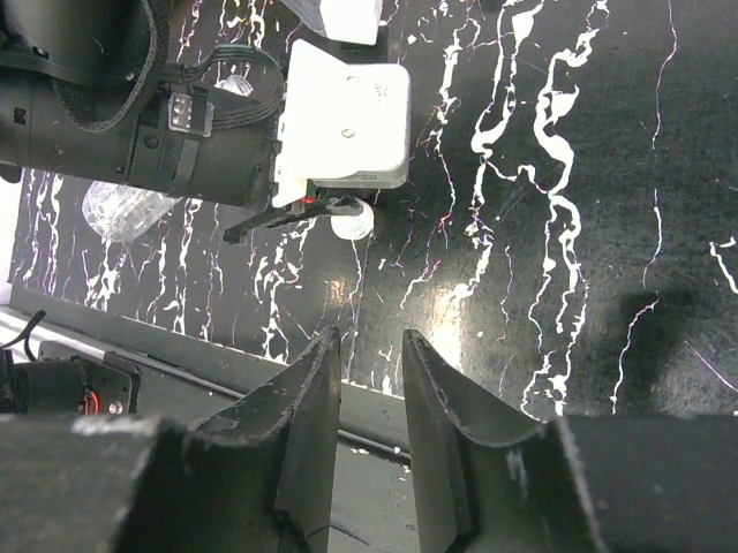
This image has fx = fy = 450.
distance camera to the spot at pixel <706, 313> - 0.23 m
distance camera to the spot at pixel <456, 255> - 0.30 m
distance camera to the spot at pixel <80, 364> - 0.49 m
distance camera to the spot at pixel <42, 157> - 0.18 m
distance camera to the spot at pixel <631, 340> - 0.24 m
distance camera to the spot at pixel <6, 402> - 0.41 m
